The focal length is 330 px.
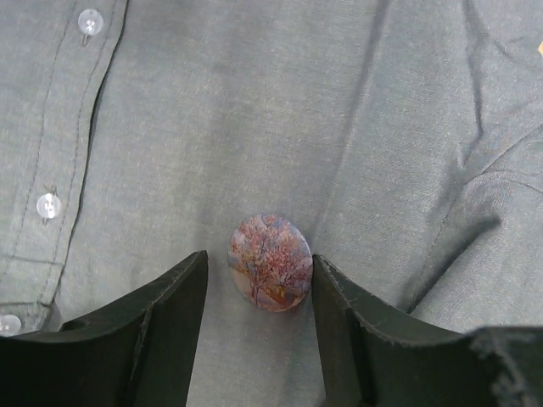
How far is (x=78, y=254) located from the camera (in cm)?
15.9

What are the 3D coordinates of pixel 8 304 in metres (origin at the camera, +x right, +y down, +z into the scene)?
(-0.133, 0.049, 0.162)

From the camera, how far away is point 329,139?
15.2 cm

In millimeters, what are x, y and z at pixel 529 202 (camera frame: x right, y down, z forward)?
(115, -2, 149)

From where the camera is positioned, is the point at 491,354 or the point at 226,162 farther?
the point at 226,162

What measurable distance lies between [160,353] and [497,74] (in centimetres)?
17.4

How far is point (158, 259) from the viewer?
0.516 ft

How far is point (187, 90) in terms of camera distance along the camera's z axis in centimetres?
15.3

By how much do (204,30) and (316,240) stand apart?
11.0cm

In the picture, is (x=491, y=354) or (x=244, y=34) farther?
(x=244, y=34)

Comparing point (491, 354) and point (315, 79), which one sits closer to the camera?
point (491, 354)

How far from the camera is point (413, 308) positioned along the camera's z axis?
154 mm

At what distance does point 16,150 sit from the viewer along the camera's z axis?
0.516 feet

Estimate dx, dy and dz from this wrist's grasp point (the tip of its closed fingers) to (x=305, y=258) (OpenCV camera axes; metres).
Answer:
(0.021, -0.002, -0.004)

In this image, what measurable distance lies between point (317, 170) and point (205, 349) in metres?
0.101

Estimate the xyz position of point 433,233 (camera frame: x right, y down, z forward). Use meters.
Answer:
(0.073, 0.013, 0.152)

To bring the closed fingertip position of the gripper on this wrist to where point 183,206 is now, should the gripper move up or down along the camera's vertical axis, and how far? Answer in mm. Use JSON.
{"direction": "up", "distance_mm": 24}

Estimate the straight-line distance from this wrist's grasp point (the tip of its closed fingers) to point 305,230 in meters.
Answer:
0.026

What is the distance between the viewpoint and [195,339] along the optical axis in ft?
0.404

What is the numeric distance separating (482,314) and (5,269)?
230 mm

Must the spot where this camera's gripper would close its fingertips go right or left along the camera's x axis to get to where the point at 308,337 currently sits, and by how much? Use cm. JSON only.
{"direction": "right", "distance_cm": 2.3}

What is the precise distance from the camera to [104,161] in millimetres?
156

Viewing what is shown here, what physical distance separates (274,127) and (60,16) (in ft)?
0.371

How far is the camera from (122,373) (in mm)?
63

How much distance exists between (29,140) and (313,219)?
5.55 inches
